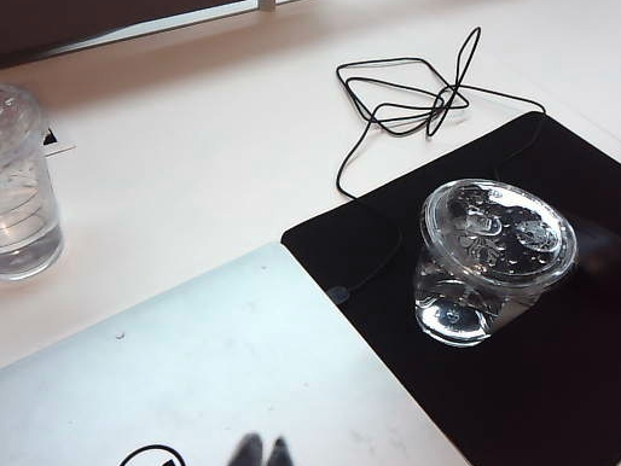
I'd like the distance from the camera to the surface at (x=319, y=168). (Unit: millimetres) Roughly is fine.
Answer:
534 millimetres
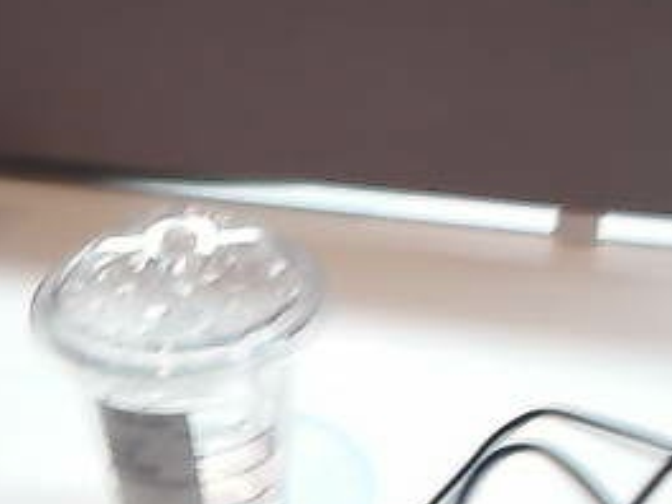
I'd like the distance from the camera to the surface at (x=113, y=459). (Unit: millimetres) Roughly is fine.
Answer:
375 millimetres
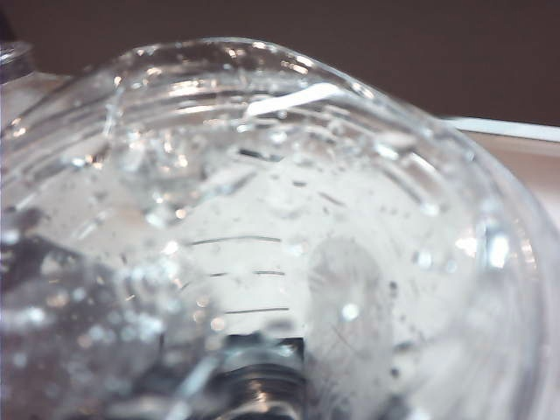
I'd like the distance from the camera to the surface at (x=465, y=79). (Unit: millimetres) Roughly is fine.
Answer:
416 millimetres
